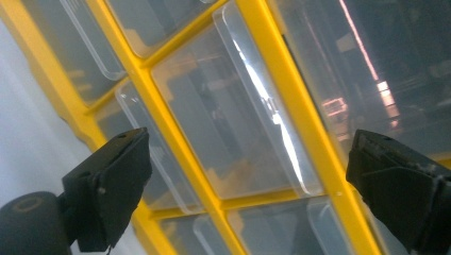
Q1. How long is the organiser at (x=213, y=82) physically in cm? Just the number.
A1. 10.9

